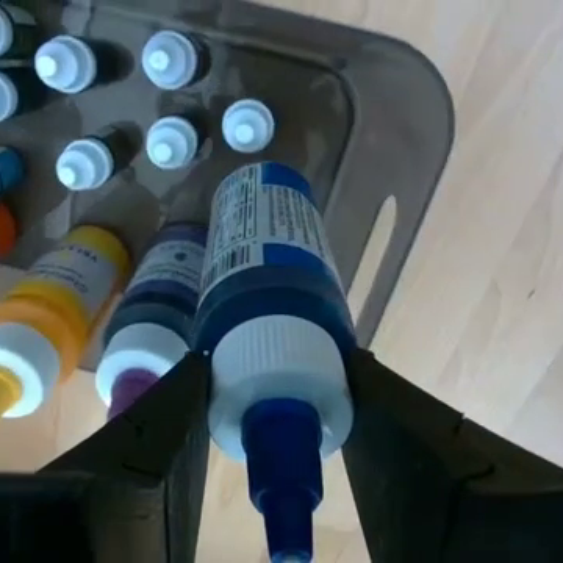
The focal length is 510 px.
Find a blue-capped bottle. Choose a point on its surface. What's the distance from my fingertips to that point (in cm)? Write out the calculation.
Where the fingertips would meet: pixel (261, 375), depth ≈ 11.0 cm
Blue-capped bottle: pixel (274, 321), depth ≈ 9.7 cm
Ahead = object depth - fingertip depth = 9.7 - 11.0 = -1.3 cm
Right of the fingertips ≈ 0.1 cm
Down from the fingertips ≈ -1.2 cm
Total distance = √(ahead² + right² + down²) = √((-1.3)² + 0.1² + (-1.2)²) = 1.8 cm
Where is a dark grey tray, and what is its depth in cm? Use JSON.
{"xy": [354, 91], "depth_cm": 20.4}
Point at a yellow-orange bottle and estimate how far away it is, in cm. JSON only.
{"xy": [38, 327], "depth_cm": 16.1}
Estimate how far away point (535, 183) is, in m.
0.216
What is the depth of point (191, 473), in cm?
8.0
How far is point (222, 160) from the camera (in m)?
0.218
